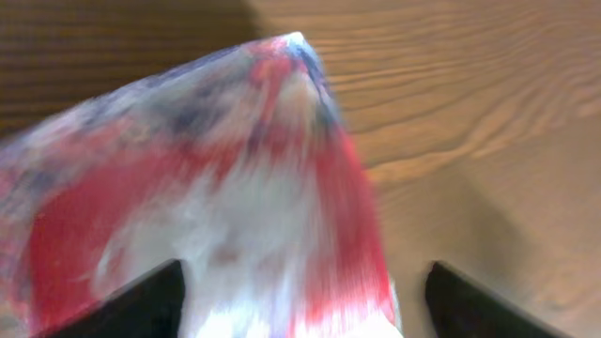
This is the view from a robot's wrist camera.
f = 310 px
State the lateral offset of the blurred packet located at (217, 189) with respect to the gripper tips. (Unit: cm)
Left: 4.6 centimetres.

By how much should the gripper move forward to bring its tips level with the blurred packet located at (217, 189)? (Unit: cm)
7.4 centimetres.

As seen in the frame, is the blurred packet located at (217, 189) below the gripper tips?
No.

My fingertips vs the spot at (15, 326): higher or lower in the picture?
Higher.

